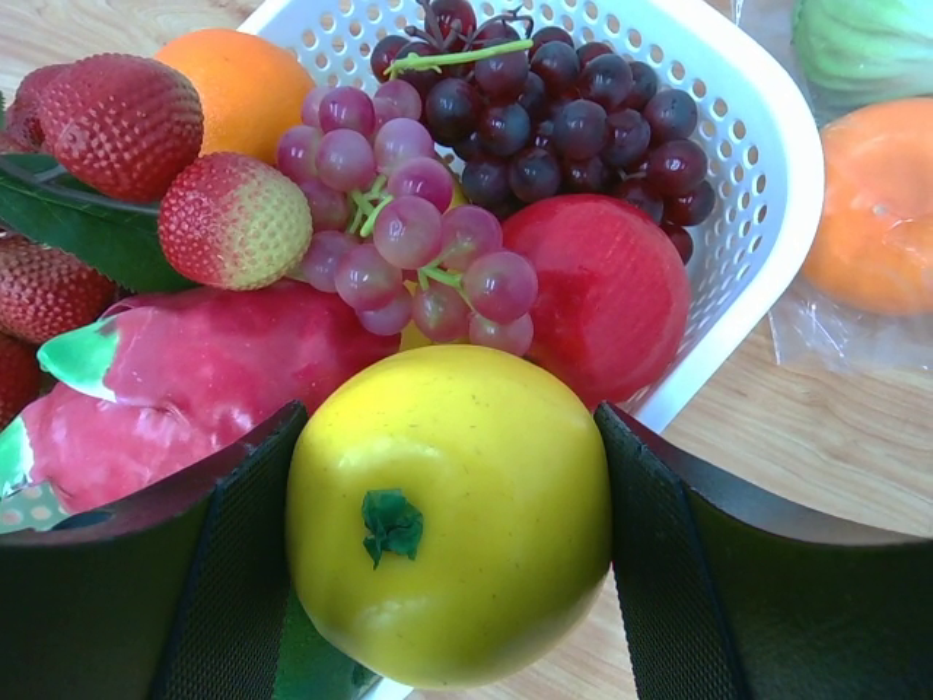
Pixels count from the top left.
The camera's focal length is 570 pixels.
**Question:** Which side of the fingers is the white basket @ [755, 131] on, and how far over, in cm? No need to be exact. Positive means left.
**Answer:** -11

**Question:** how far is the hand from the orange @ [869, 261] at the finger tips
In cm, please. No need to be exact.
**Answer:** 17

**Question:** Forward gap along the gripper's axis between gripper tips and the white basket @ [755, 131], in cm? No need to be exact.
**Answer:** 11

